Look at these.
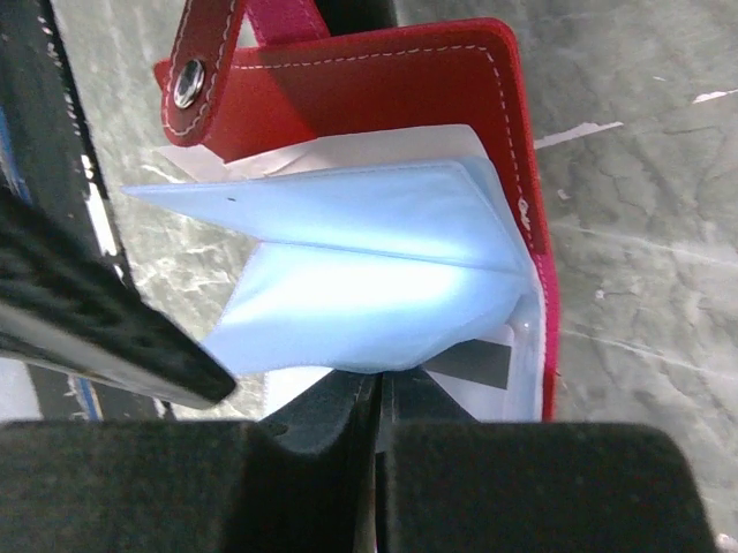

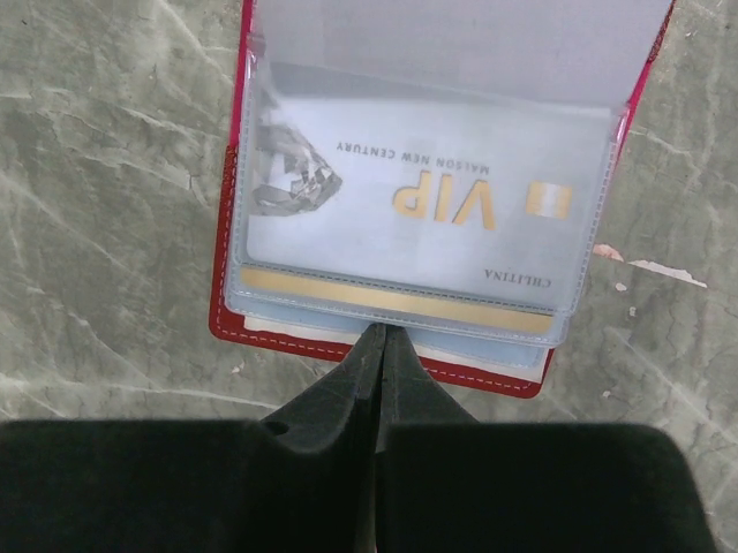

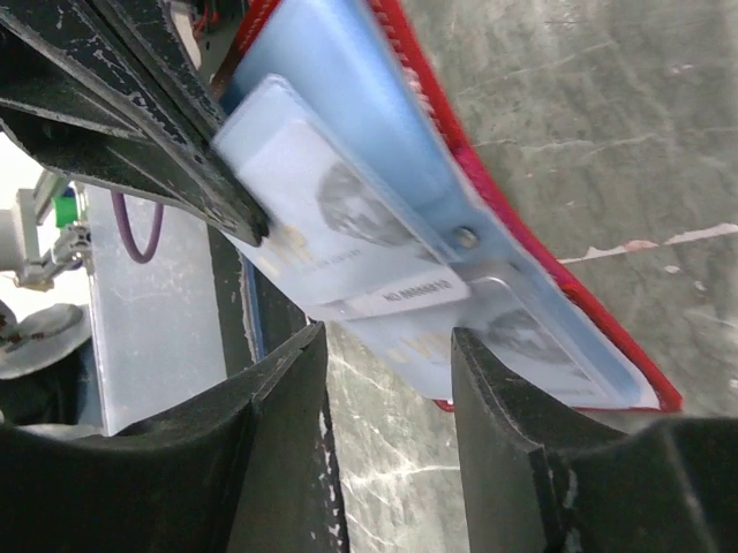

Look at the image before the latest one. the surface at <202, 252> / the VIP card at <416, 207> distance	67 mm.
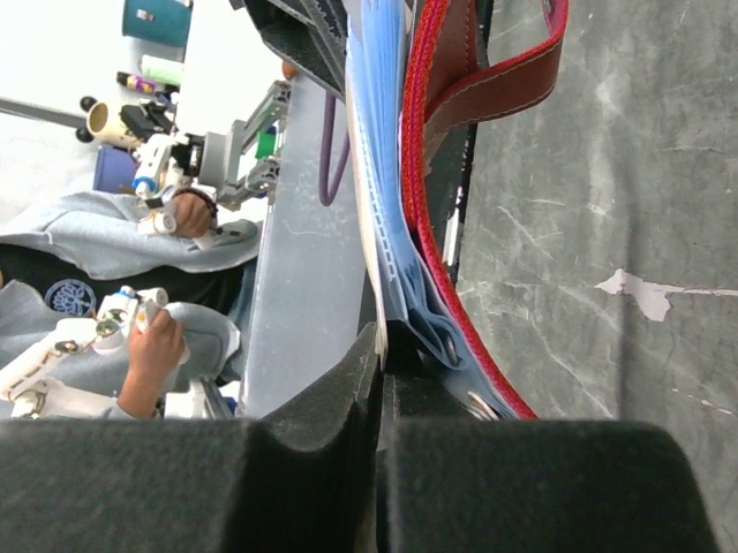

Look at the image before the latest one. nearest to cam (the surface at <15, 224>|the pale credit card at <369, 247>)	The pale credit card at <369, 247>.
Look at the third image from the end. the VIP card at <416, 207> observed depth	128 mm.
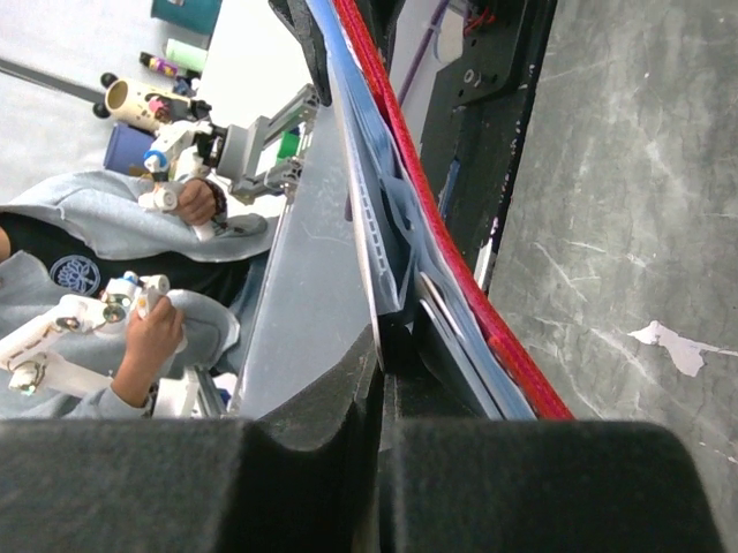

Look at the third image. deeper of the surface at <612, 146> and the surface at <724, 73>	The surface at <612, 146>.
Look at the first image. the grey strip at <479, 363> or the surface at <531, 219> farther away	The grey strip at <479, 363>.
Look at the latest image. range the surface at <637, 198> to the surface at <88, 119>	2686 mm.
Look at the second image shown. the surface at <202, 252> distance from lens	152 mm.
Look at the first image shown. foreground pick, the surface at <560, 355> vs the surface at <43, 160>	The surface at <560, 355>.
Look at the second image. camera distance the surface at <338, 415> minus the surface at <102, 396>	-89 mm.
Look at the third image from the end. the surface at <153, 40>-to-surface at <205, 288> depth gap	283 mm.
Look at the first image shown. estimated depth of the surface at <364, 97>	106 mm.
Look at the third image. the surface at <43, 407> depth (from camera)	1027 mm.
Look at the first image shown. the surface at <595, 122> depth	123 mm.
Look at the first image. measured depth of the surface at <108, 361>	68 mm.
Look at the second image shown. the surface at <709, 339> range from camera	147 mm.
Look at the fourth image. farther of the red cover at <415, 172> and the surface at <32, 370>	The surface at <32, 370>.
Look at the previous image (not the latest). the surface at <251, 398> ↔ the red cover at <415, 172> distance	673 mm.
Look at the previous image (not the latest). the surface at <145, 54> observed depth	2481 mm.
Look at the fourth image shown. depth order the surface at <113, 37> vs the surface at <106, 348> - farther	The surface at <113, 37>.
